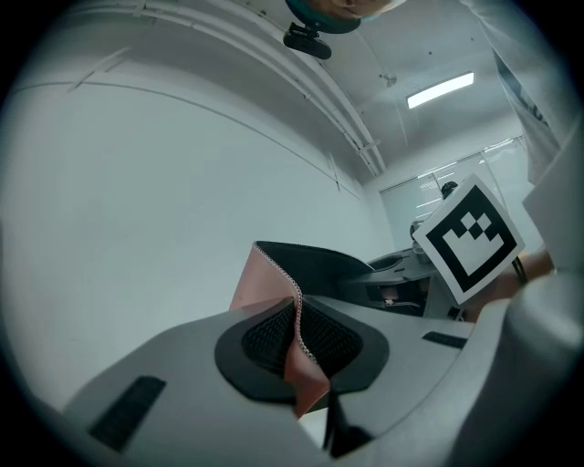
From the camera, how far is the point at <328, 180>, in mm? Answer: 1334 mm
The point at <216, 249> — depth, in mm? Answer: 514 mm
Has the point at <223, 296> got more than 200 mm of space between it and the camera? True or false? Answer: True
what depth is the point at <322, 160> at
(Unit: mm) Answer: 1375 mm
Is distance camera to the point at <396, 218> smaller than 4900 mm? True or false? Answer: True
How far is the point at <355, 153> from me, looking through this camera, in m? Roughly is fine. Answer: 2.31 m
